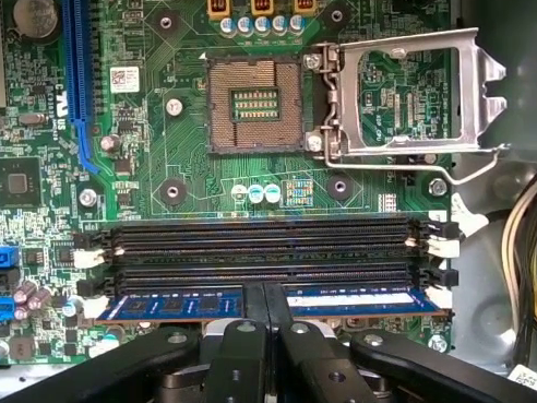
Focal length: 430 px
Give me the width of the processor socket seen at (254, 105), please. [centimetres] 4.1 centimetres
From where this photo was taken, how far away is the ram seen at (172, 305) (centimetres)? 18.1 centimetres
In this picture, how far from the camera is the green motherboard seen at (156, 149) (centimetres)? 19.4 centimetres
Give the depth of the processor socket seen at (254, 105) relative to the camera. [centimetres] 19.0 centimetres
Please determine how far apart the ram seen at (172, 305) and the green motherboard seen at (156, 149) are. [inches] 2.7 inches
